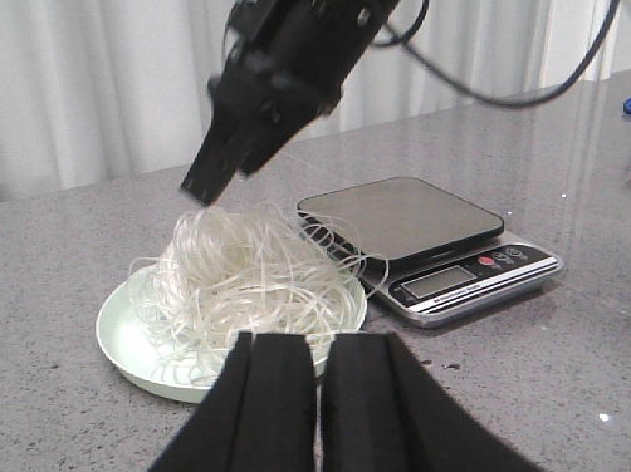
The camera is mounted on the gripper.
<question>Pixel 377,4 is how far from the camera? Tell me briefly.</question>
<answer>That's 317 millimeters.</answer>
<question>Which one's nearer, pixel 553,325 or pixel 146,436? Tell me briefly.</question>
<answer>Pixel 146,436, it seems.</answer>
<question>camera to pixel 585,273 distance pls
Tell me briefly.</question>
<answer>I'd estimate 498 millimeters.</answer>
